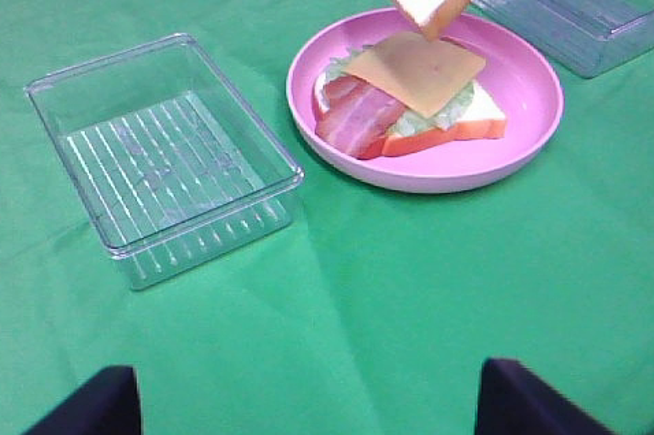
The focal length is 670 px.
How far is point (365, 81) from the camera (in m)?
0.52
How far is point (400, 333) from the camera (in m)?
0.41
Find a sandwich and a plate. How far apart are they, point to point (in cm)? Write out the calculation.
Sandwich: pixel (407, 95), depth ≈ 50.9 cm
Plate: pixel (519, 77), depth ≈ 55.2 cm
Offset across the image ≈ 10.0 cm
Depth offset = 55.2 - 50.9 = 4.3 cm
Distance = sqrt(offset across the image^2 + depth offset^2) = sqrt(10.0^2 + 4.3^2) = 10.9 cm
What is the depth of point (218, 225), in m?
0.43
